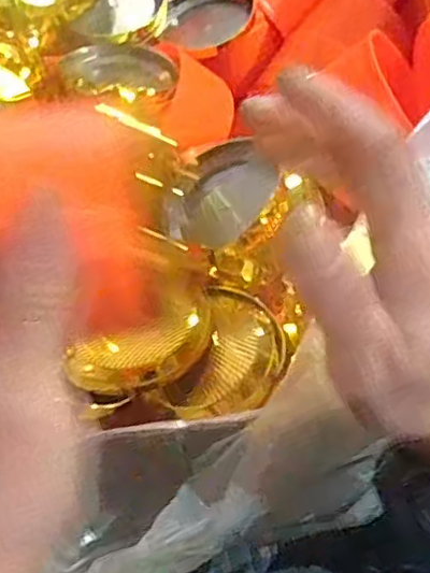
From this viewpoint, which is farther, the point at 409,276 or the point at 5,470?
the point at 409,276

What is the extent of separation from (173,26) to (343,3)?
138 mm

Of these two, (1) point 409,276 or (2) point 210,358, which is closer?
(1) point 409,276

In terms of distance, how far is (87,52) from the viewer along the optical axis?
527 mm

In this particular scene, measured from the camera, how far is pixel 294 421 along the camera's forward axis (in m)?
0.332

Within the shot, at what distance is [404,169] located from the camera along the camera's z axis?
248 mm

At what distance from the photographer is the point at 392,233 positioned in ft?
0.822

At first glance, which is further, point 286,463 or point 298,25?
point 298,25

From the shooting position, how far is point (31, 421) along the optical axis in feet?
0.663

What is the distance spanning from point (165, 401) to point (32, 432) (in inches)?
7.27

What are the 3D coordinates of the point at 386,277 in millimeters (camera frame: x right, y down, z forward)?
(60, -2, 251)

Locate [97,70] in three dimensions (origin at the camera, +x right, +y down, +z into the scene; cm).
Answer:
(-9.1, -16.2, 53.8)

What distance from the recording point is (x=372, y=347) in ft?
0.813

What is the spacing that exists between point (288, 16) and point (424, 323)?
423mm

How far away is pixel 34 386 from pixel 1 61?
36.4 centimetres

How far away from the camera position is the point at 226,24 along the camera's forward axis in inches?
23.27

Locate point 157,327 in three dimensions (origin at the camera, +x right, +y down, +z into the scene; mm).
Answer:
(-34, 24, 396)

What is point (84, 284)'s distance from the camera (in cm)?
20.1

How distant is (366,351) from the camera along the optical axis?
0.817ft

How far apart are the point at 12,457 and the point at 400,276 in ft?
0.481

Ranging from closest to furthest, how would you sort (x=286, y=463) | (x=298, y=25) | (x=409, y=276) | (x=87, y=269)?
(x=87, y=269) → (x=409, y=276) → (x=286, y=463) → (x=298, y=25)

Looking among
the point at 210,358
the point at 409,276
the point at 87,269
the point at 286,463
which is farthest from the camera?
the point at 210,358

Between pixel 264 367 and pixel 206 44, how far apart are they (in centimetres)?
32.0
